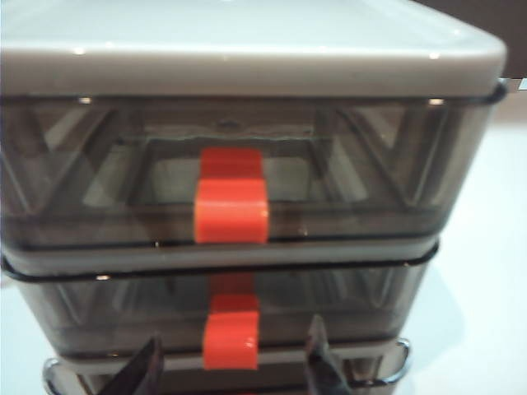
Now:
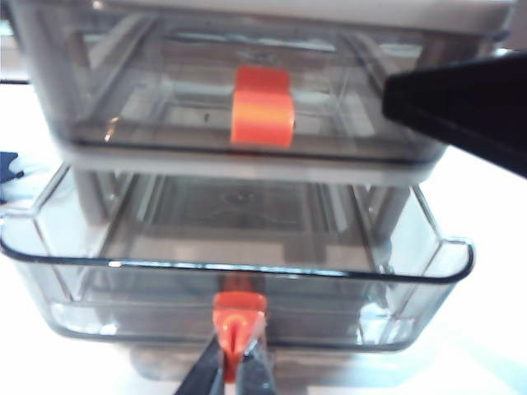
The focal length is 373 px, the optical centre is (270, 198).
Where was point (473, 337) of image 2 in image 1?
out of view
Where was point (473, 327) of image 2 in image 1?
out of view
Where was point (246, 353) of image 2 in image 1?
on the gripper
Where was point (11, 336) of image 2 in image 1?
out of view
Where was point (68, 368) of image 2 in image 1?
out of view
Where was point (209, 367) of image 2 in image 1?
on the gripper
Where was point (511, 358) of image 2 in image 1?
out of view
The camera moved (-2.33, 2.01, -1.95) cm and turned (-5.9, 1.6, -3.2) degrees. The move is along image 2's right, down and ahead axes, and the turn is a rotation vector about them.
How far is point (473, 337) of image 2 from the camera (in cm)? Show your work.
In image 1: out of view, so can't triangulate
Depth ≈ 19.8 cm
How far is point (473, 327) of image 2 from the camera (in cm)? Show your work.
In image 1: out of view, so can't triangulate
Depth ≈ 20.3 cm
